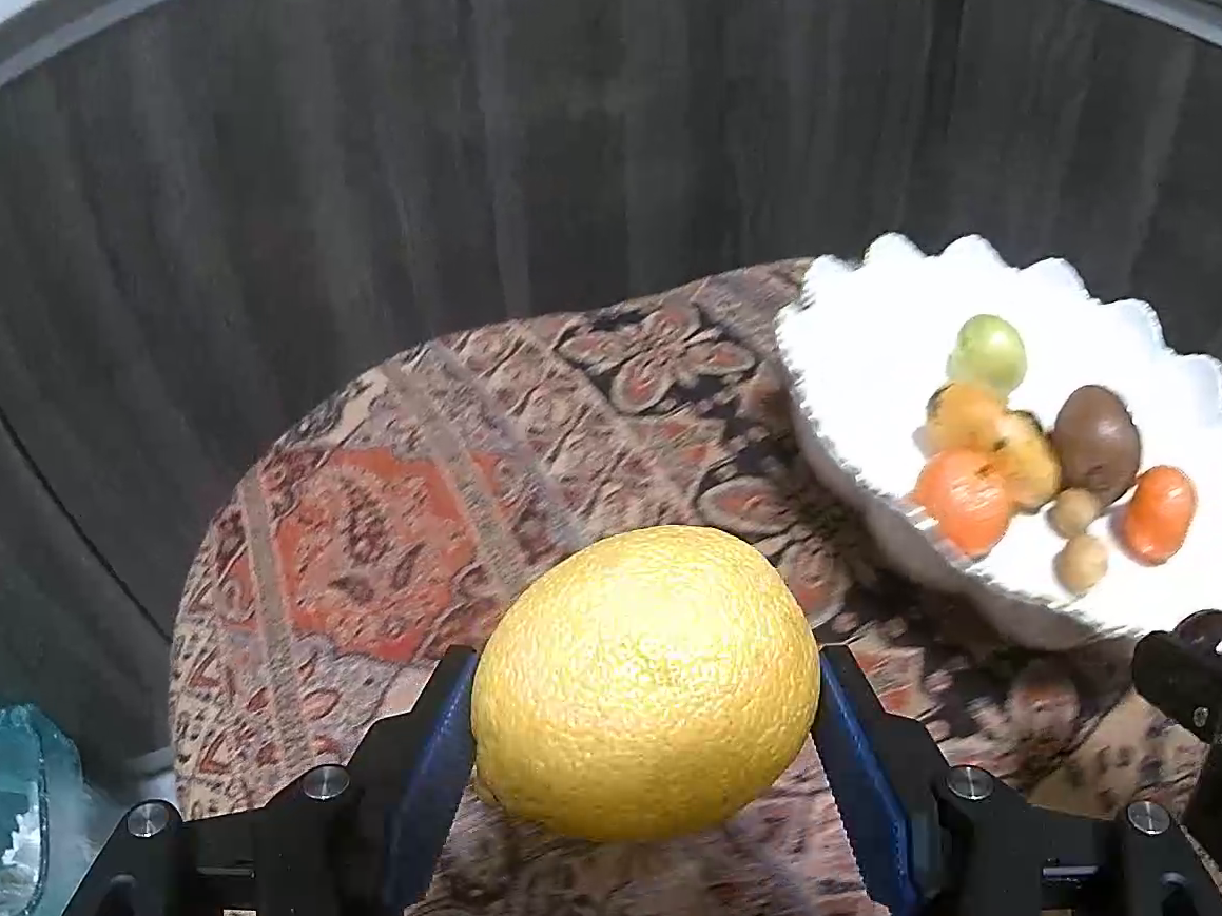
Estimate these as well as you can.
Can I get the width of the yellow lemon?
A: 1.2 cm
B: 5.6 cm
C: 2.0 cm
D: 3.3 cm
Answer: B
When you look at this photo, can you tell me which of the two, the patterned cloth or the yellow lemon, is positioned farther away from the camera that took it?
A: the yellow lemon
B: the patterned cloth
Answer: B
